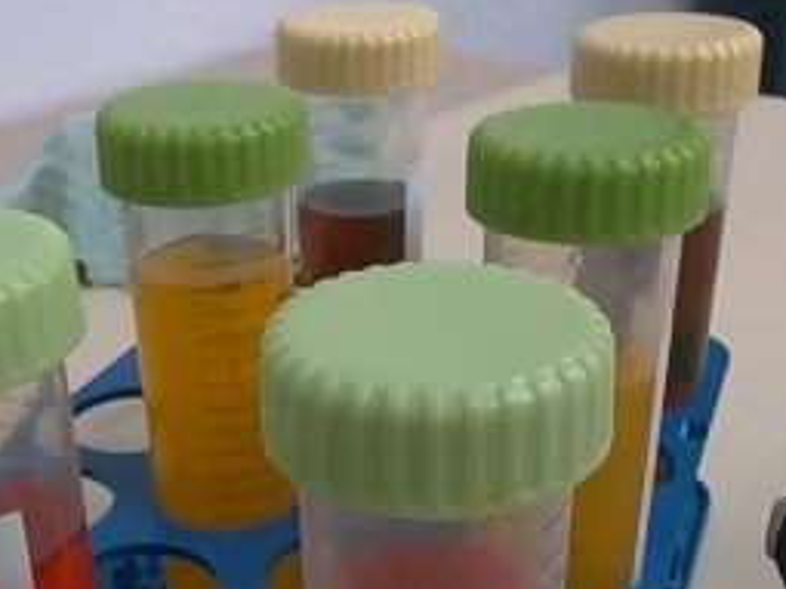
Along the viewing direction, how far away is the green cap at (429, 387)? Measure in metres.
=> 0.111 metres.
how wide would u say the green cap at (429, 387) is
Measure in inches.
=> 1.3 inches.
